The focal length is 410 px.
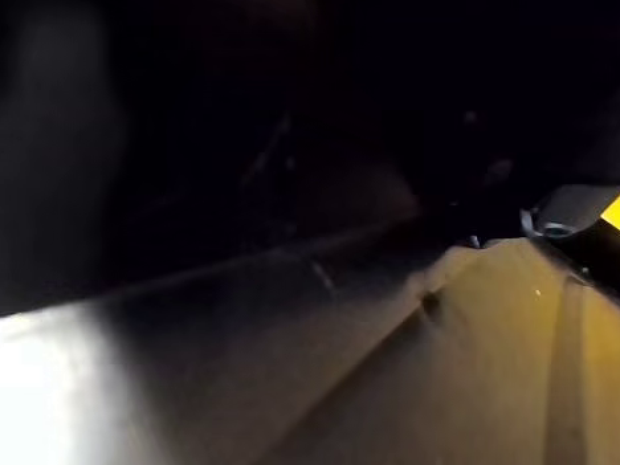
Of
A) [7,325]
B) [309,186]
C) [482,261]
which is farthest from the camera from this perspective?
[482,261]

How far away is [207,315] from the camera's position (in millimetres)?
62

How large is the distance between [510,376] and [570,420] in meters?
0.03

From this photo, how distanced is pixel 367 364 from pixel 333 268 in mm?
21

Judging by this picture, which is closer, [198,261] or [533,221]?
[198,261]

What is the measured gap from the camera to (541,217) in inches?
3.69

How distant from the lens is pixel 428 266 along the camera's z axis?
104 mm

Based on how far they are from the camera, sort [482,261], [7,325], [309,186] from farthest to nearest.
1. [482,261]
2. [309,186]
3. [7,325]

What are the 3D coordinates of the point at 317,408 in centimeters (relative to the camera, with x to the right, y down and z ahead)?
(0.1, 2.8, 6.3)

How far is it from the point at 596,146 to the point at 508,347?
0.06 metres

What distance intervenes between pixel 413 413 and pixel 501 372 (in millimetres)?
40

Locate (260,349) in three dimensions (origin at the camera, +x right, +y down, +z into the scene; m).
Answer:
(-0.008, 0.018, 0.064)

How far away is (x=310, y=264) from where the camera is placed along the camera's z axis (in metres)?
0.08

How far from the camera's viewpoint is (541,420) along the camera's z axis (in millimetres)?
103

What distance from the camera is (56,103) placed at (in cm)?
5.2

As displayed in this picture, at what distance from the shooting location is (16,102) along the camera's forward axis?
0.162 feet

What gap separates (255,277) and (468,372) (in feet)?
0.19

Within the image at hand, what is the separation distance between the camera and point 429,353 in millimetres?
88

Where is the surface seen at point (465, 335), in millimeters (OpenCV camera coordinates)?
(38, 26, 100)

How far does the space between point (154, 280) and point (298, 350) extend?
0.03 meters

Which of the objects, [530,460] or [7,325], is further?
[530,460]

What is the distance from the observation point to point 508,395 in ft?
0.33
